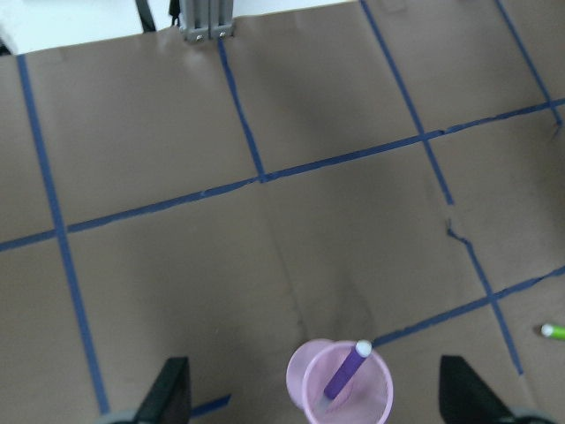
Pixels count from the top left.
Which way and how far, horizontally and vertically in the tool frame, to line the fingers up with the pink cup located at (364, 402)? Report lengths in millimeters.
right by 72 mm and down by 171 mm

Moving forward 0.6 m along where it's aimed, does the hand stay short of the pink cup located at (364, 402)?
nope

